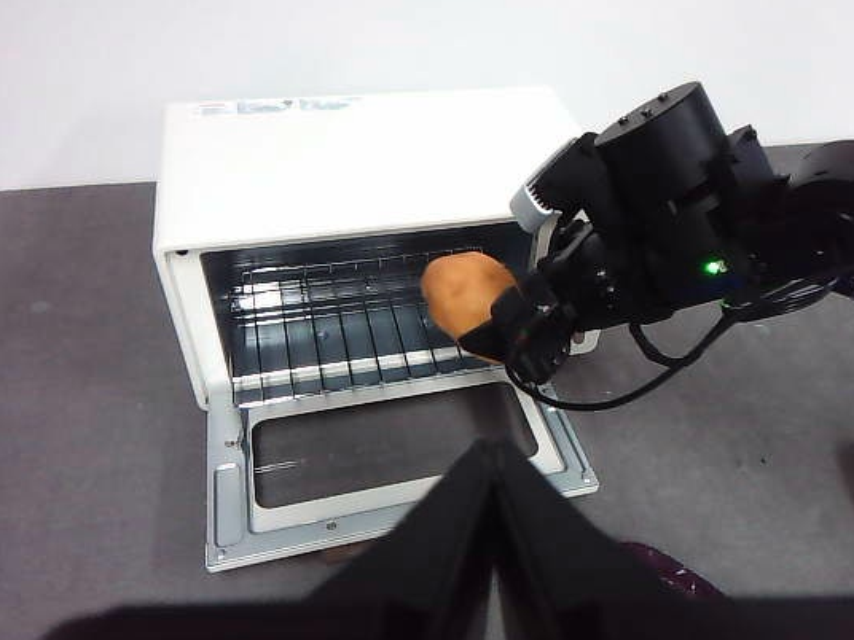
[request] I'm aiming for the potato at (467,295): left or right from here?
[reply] Looks like left.
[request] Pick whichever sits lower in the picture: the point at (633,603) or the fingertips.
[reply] The point at (633,603) is lower in the picture.
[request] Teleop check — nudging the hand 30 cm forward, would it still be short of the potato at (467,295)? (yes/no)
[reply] yes
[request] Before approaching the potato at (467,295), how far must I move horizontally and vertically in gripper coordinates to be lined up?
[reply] You'd move 1.8 cm left and 9.7 cm down.
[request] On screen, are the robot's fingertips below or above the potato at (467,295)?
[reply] In the picture, the robot's fingertips are below the potato at (467,295).
